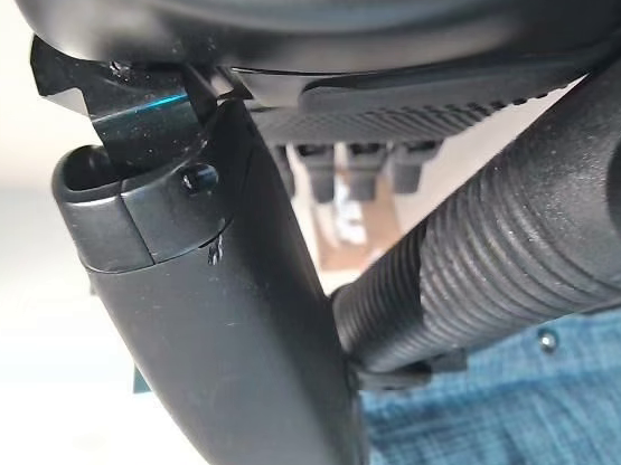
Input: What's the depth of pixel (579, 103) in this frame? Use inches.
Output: 3.0 in.
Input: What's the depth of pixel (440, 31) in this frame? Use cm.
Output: 4.8 cm or so.
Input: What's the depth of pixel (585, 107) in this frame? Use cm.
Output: Roughly 7.3 cm.
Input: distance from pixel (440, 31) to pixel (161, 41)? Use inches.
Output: My estimate is 1.5 in.
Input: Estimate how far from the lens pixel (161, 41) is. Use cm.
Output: Approximately 4.9 cm.
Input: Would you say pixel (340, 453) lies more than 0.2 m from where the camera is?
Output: no
